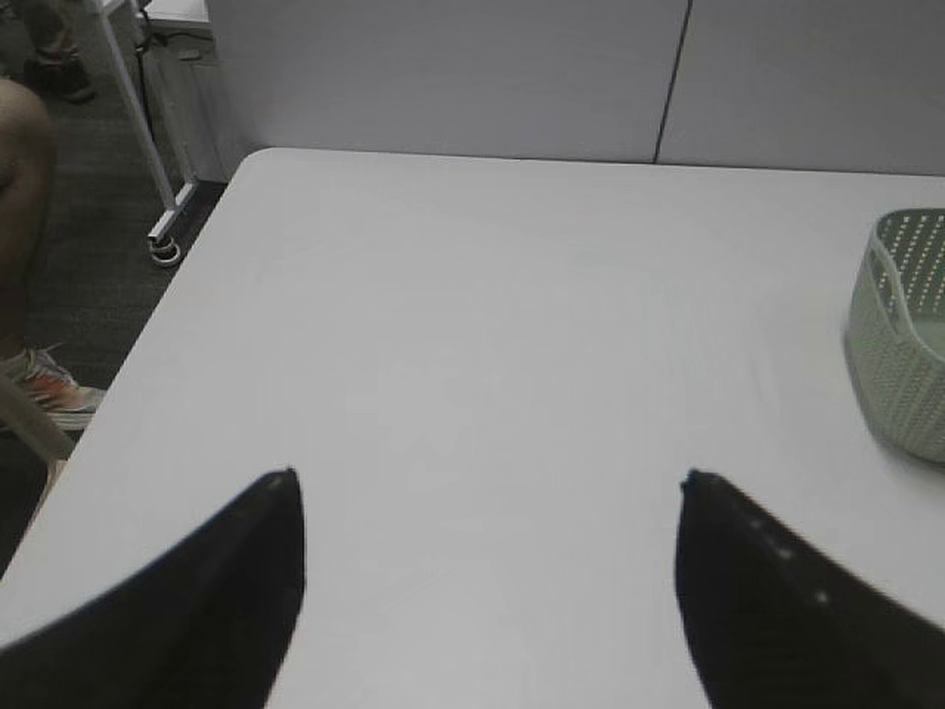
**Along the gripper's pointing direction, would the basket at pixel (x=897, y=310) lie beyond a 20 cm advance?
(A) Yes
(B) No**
A

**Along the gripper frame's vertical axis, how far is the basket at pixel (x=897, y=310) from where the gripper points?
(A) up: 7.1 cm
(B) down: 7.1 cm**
B

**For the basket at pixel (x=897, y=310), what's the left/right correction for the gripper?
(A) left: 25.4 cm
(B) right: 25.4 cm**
B

